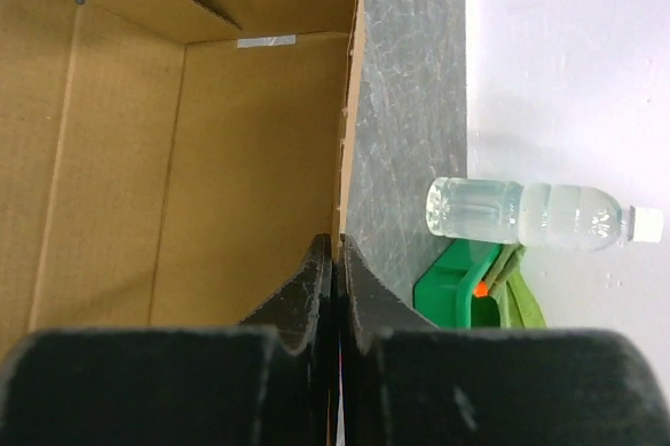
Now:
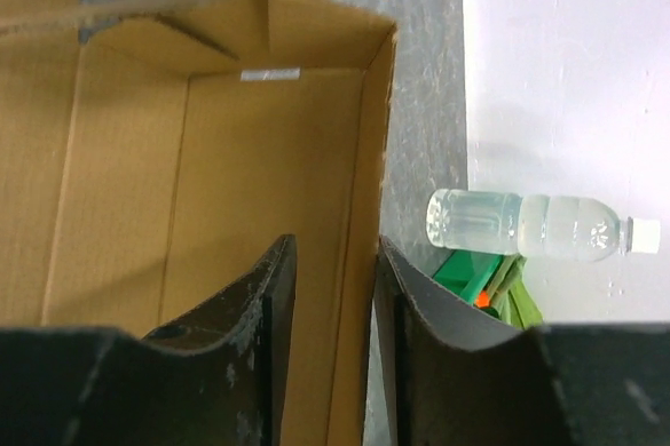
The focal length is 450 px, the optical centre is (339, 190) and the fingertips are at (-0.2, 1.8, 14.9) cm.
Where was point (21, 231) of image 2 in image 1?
[13, 200]
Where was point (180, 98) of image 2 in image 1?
[179, 68]
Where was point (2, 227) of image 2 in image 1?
out of view
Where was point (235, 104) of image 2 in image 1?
[230, 77]
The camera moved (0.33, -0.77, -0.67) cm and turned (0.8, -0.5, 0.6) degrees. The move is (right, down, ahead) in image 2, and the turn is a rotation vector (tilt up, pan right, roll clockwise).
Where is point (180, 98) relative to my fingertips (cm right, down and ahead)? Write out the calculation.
Same point in image 1: (179, 68)
Lens distortion: small, but the point shifts too little to triangulate reliably
Depth ≈ 18.5 cm
Right of the camera = (x - centre x) × depth / focal length = (180 - 339) × 18.5 / 450 = -6.5 cm
Down from the camera = (y - centre y) × depth / focal length = (98 - 190) × 18.5 / 450 = -3.8 cm
Offset = (right, down, depth) - fingertips = (-6.5, -3.8, 18.5) - (-0.2, 1.8, 14.9) = (-6.3, -5.6, 3.6) cm
If I closed now, would that point be between the fingertips? no
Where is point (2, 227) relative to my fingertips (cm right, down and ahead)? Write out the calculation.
Same point in image 1: out of view, so can't triangulate
Depth ≈ 14.1 cm
Right of the camera = (x - centre x) × depth / focal length = (2 - 339) × 14.1 / 450 = -10.6 cm
Down from the camera = (y - centre y) × depth / focal length = (227 - 190) × 14.1 / 450 = 1.2 cm
Offset = (right, down, depth) - fingertips = (-10.6, 1.2, 14.1) - (-0.2, 1.8, 14.9) = (-10.4, -0.6, -0.8) cm
If I closed now, would that point be between the fingertips? no
